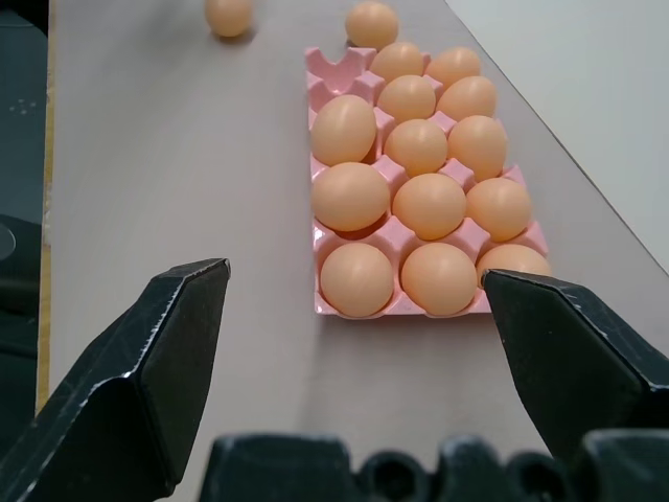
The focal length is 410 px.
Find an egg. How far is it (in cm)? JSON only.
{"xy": [356, 272], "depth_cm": 21.0}
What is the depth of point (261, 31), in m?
0.392
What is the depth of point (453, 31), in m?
0.428
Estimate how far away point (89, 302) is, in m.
0.232
